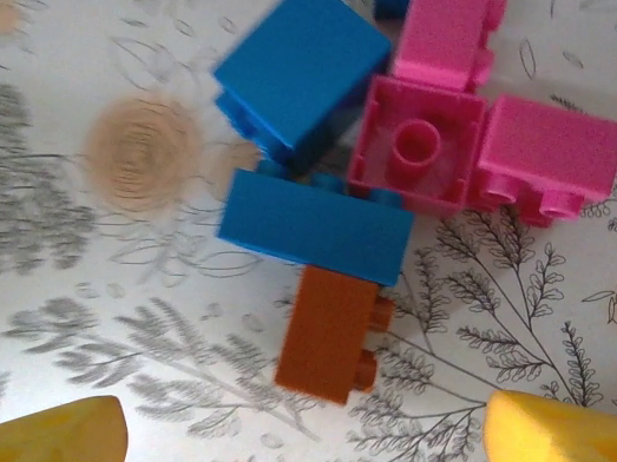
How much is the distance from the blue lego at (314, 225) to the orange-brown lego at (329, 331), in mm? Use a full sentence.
The segment joining the blue lego at (314, 225) and the orange-brown lego at (329, 331) has a length of 27 millimetres.

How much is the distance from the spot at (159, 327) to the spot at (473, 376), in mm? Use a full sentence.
The segment joining the spot at (159, 327) and the spot at (473, 376) has a length of 100 millimetres.

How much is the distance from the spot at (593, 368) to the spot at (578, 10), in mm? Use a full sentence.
The segment joining the spot at (593, 368) and the spot at (578, 10) has a length of 112 millimetres.

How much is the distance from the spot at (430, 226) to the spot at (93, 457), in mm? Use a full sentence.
The segment joining the spot at (430, 226) and the spot at (93, 457) has a length of 109 millimetres.

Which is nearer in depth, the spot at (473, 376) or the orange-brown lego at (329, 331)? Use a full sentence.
Looking at the spot at (473, 376) and the orange-brown lego at (329, 331), the camera sits closer to the orange-brown lego at (329, 331).

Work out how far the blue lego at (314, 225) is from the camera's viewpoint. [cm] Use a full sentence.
The blue lego at (314, 225) lies at roughly 11.7 centimetres from the camera.

